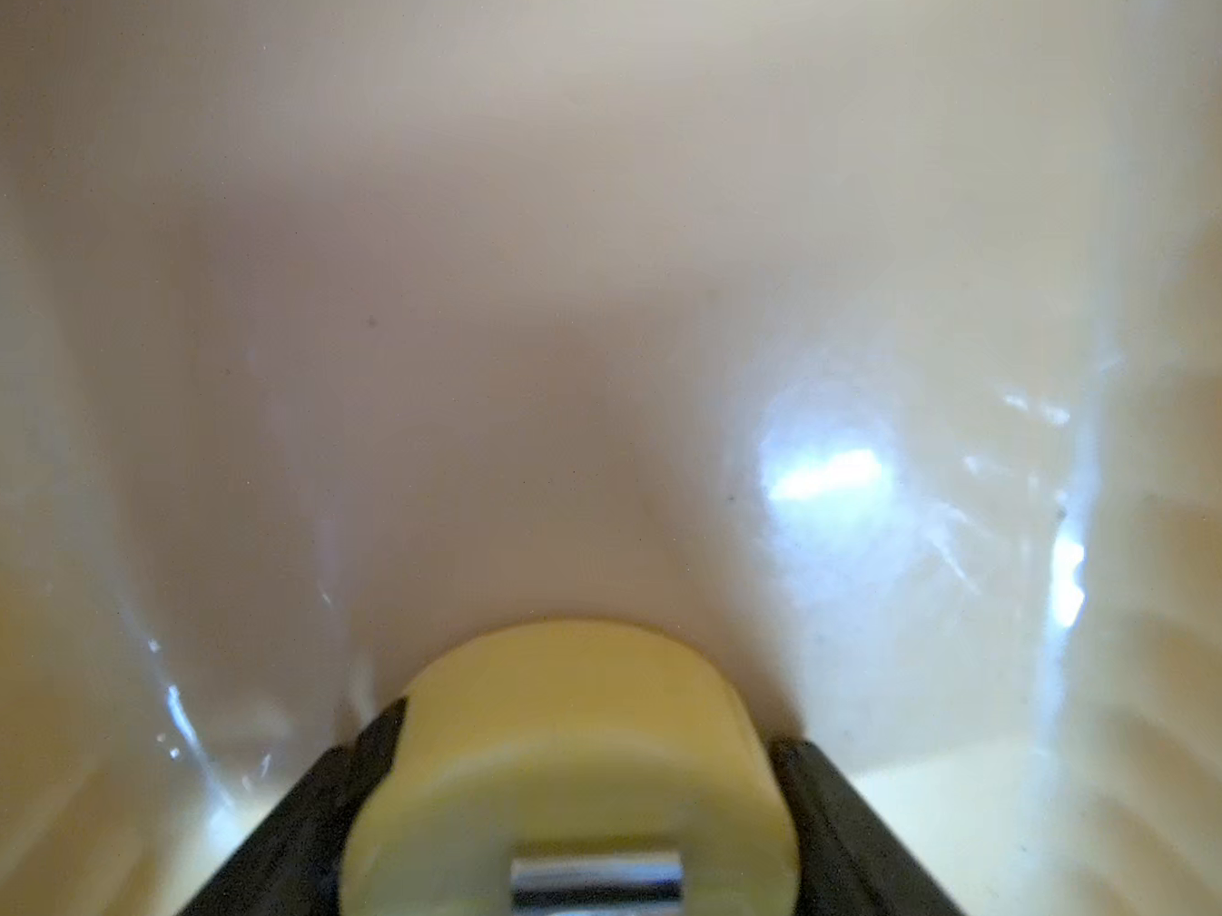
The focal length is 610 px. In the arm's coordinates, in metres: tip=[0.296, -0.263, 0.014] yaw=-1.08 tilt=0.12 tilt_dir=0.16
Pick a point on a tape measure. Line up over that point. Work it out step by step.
Tape measure: at (564, 788)
Where the gripper would land: (557, 784)
Error right in the picture ≈ 0.001 m
Error up in the picture ≈ 0.025 m
Picture right, in the arm's axes = (cos(yaw), sin(yaw)) = (cos(-1.08), sin(-1.08)) = (0.471, -0.882)
Picture up, in the arm's axes = (-sin(yaw), cos(yaw)) = (0.882, 0.471)
Move = error right · picture right + error up · picture up = 0.001 · (0.471, -0.882) + 0.025 · (0.882, 0.471) = (0.023, 0.011) m
New position = tip + move = (0.296, -0.263) + (0.023, 0.011) = (0.319, -0.252) m
Distance to move = √(0.023² + 0.011²) = 0.025 m
Lined up before the move (within 0.02 m)? 0.025 ≥ 0.02, so no
